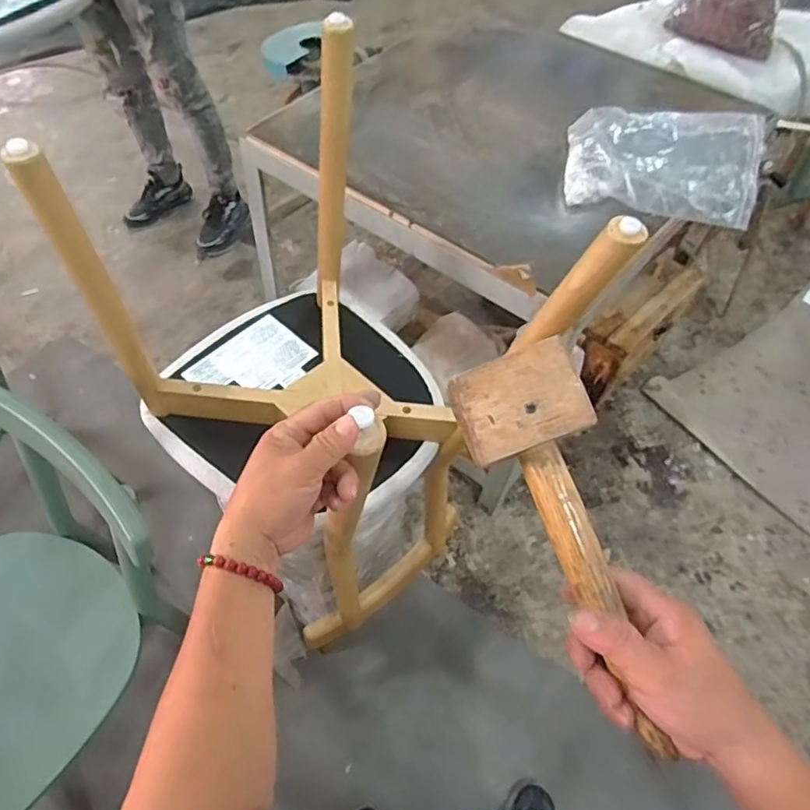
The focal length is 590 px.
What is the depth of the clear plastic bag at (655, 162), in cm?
108.8
